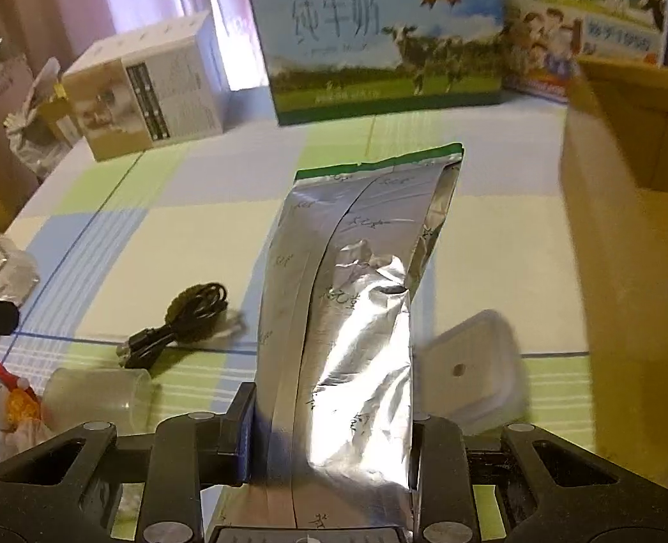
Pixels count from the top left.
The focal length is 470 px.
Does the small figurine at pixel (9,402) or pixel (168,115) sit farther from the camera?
pixel (168,115)

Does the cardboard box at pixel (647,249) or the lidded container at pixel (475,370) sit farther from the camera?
lidded container

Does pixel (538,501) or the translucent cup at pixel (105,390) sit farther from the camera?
translucent cup at pixel (105,390)

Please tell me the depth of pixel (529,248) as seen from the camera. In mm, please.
364

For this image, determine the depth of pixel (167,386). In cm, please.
31.5

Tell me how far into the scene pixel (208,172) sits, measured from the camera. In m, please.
0.502

